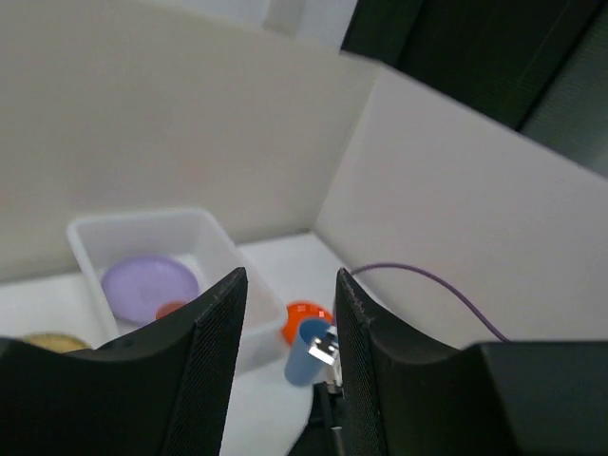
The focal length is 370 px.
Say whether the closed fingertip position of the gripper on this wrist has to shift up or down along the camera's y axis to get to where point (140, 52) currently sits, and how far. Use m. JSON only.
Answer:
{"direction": "up", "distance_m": 0.320}

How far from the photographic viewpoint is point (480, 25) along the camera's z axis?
7.338 feet

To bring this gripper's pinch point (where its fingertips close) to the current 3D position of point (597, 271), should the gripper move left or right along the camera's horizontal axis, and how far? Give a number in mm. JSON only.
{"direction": "right", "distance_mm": 560}

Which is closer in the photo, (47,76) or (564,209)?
(47,76)

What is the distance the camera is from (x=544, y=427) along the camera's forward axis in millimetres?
30

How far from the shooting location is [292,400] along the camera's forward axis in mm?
715

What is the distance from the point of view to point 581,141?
1.953m

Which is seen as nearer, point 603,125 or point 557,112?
point 603,125

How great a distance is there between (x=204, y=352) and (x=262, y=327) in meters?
0.602

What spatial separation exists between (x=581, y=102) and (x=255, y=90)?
195.9cm

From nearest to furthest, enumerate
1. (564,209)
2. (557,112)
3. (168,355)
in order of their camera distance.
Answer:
(168,355), (564,209), (557,112)

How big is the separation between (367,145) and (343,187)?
0.499 feet

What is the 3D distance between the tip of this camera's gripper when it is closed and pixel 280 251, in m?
0.954

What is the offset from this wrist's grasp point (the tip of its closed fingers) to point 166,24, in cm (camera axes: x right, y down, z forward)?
(-22.5, -36.6, 47.3)

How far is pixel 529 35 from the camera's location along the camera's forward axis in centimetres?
205.3

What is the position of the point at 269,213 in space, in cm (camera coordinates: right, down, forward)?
(-10.1, -5.3, 109.3)

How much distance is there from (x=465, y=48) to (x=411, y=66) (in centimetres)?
38.9

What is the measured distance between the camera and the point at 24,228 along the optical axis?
0.691 metres

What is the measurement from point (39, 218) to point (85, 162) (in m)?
0.140

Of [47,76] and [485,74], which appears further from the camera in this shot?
[485,74]

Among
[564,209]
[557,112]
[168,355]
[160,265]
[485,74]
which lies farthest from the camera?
[485,74]

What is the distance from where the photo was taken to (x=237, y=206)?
99.7cm

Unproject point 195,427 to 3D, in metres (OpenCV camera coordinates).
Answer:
(-0.023, 0.042, 0.079)

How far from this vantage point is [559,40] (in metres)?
1.956

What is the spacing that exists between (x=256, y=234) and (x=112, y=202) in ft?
1.442

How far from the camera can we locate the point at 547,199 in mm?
743

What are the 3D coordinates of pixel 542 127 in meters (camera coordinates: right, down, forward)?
(1.345, -0.585, 2.079)
